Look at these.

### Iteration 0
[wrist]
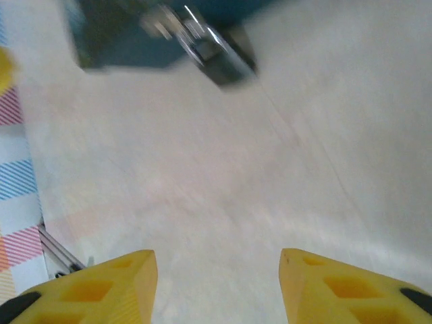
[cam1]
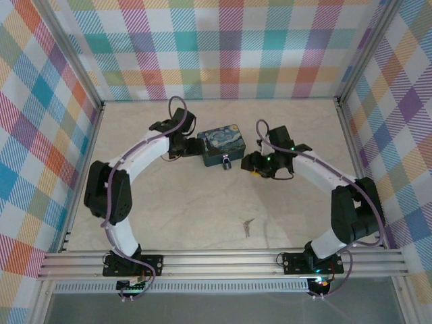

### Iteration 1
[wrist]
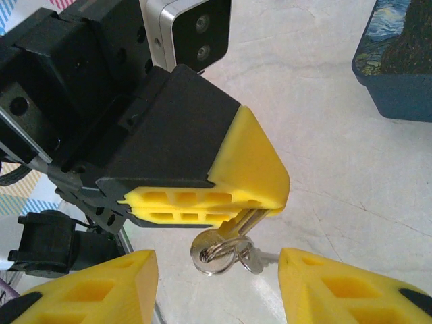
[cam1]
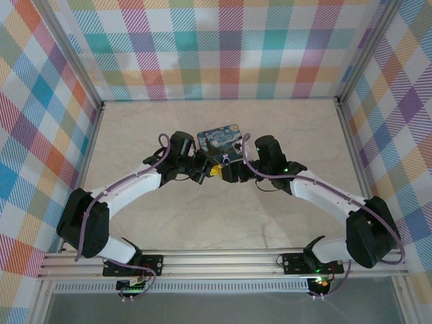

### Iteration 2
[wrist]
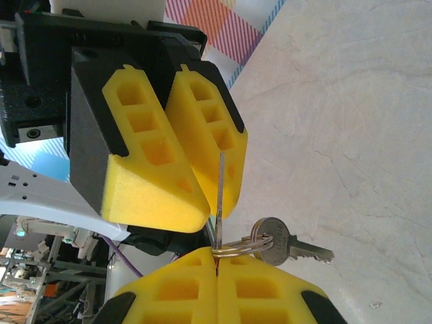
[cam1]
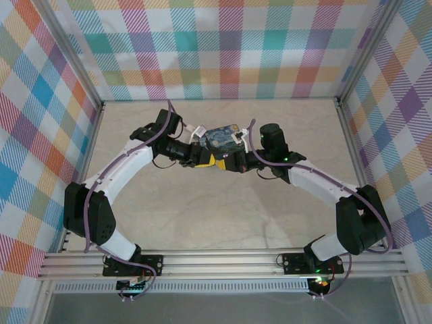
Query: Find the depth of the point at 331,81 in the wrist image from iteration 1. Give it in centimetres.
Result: roughly 28.2 cm
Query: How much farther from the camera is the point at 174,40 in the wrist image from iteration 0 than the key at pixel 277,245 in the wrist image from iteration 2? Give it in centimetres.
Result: 7.7 cm
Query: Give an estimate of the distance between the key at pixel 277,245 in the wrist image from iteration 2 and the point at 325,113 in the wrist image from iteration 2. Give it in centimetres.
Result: roughly 31.3 cm
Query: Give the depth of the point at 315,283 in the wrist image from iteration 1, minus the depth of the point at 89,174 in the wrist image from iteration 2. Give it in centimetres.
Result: -3.4 cm
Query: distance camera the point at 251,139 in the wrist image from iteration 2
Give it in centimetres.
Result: roughly 49.1 cm
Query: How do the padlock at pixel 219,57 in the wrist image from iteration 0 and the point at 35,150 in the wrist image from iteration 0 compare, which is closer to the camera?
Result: the padlock at pixel 219,57 in the wrist image from iteration 0
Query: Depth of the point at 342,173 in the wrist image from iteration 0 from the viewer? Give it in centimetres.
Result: roughly 15.7 cm
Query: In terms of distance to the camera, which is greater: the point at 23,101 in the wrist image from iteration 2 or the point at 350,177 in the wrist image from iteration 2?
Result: the point at 350,177 in the wrist image from iteration 2
